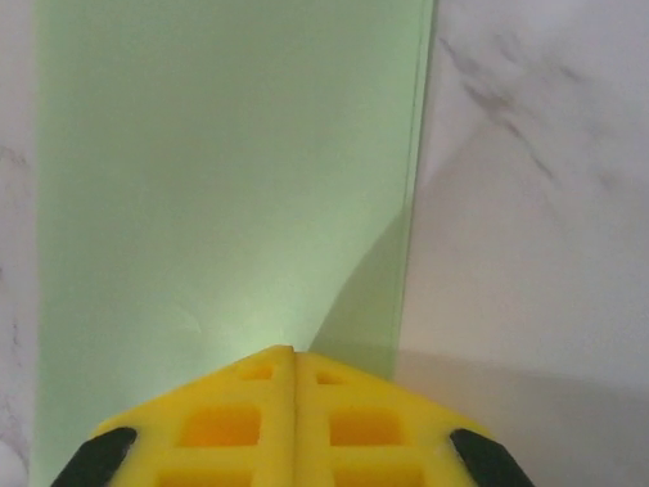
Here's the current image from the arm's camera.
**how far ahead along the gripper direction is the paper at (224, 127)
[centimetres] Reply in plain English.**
The paper at (224, 127): 2.4 centimetres.

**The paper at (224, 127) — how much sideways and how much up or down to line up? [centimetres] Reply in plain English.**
Move 1.4 centimetres left and 4.0 centimetres up.

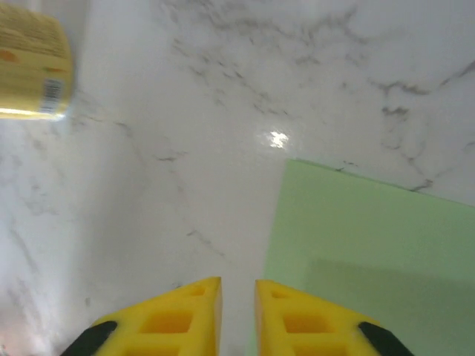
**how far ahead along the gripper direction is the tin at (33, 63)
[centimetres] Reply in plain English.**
The tin at (33, 63): 12.1 centimetres.

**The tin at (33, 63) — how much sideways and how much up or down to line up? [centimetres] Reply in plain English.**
Move 12.7 centimetres left and 6.3 centimetres up.

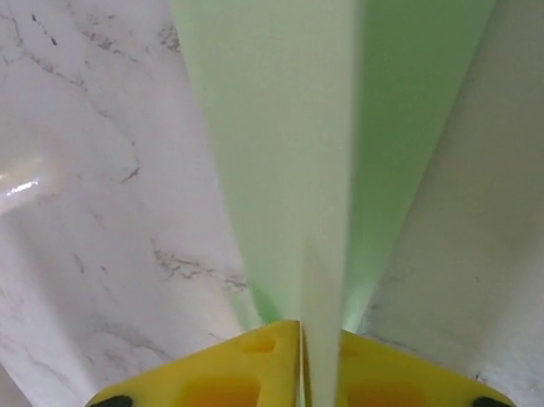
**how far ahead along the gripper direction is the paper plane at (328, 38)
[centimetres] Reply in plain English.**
The paper plane at (328, 38): 2.6 centimetres.

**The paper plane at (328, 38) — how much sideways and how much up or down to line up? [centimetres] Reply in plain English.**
Move 0.4 centimetres right and 5.2 centimetres up.

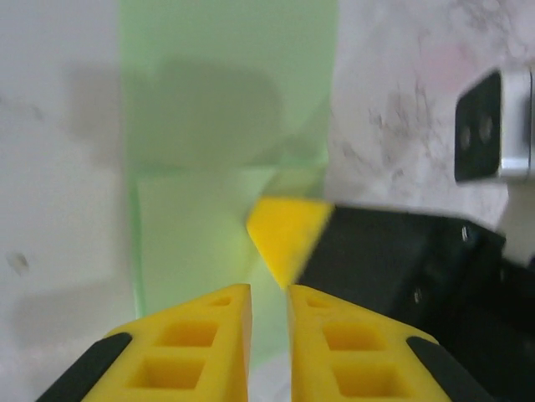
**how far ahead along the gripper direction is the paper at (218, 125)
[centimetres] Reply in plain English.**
The paper at (218, 125): 5.2 centimetres.

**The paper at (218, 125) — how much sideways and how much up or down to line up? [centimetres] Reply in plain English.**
Move 2.0 centimetres left and 3.6 centimetres up.

